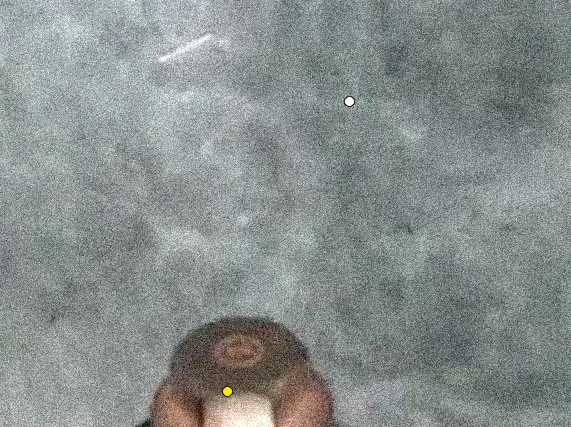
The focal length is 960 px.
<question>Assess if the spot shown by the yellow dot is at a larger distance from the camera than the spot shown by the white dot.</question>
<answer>No</answer>
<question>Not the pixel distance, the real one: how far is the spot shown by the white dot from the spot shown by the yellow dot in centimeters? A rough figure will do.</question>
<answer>5 cm</answer>
